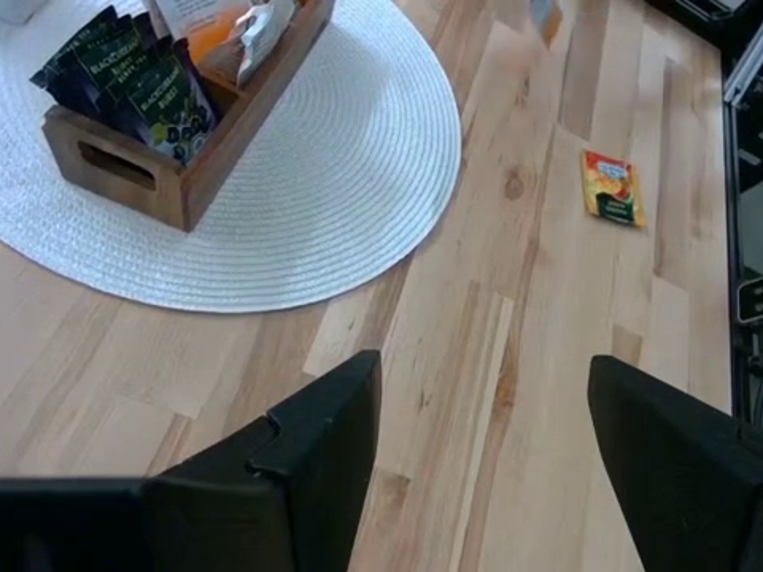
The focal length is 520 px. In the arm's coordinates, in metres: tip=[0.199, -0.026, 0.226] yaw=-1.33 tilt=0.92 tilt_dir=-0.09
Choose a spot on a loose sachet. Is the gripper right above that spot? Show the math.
Loose sachet: pixel (611, 186)
Spot straight below the gripper: (312, 501)
Gap right in the picture: about 0.253 m
Gap up in the picture: about 0.299 m
Picture right, in the arm's axes = (cos(yaw), sin(yaw)) = (cos(-1.33), sin(-1.33)) = (0.238, -0.971)
Picture up, in the arm's axes = (-sin(yaw), cos(yaw)) = (0.971, 0.238)
Move = gap right * picture right + gap up * picture up = 0.253 * (0.238, -0.971) + 0.299 * (0.971, 0.238) = (0.351, -0.175) m
New position = tip + move = (0.199, -0.026) + (0.351, -0.175) = (0.550, -0.201) m
Length of the move = sqrt(0.351^2 + (-0.175)^2) = 0.392 m
Lined up (within 0.02 m)? 0.392 >= 0.02, so no
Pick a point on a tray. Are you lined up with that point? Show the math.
Tray: pixel (209, 156)
Spot straight below the gripper: (312, 501)
Gap right in the picture: about -0.095 m
Gap up in the picture: about 0.184 m
Picture right, in the arm's axes = (cos(yaw), sin(yaw)) = (cos(-1.33), sin(-1.33)) = (0.238, -0.971)
Picture up, in the arm's axes = (-sin(yaw), cos(yaw)) = (0.971, 0.238)
Move = gap right * picture right + gap up * picture up = -0.095 * (0.238, -0.971) + 0.184 * (0.971, 0.238) = (0.156, 0.136) m
New position = tip + move = (0.199, -0.026) + (0.156, 0.136) = (0.355, 0.110) m
Length of the move = sqrt(0.156^2 + 0.136^2) = 0.207 m
Lined up (within 0.02 m)? 0.207 >= 0.02, so no
